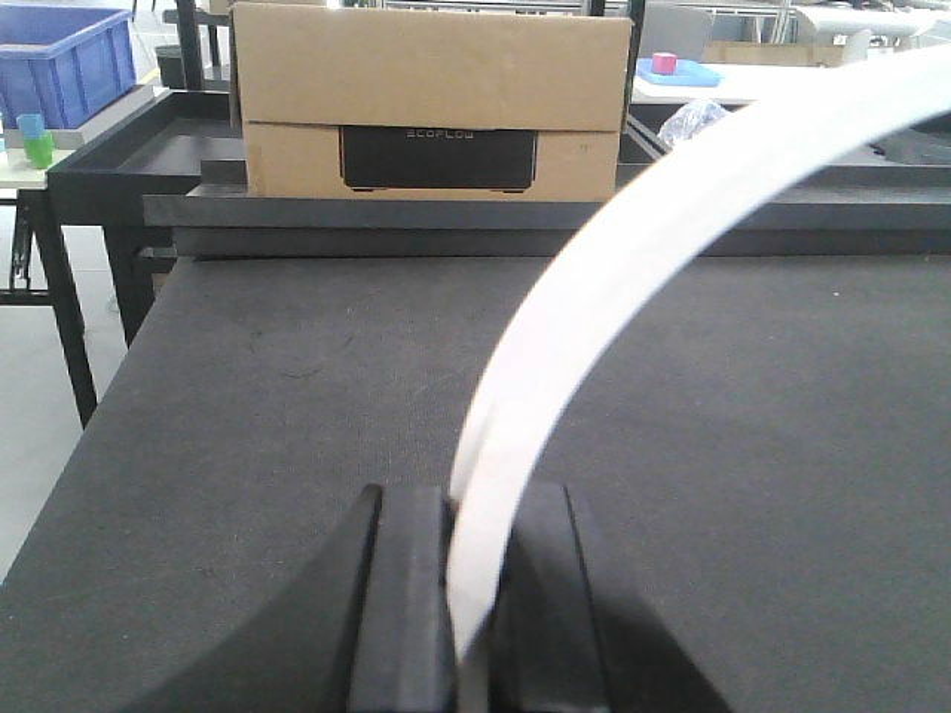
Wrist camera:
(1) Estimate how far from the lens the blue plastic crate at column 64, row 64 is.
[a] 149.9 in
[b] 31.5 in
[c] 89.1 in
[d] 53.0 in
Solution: d
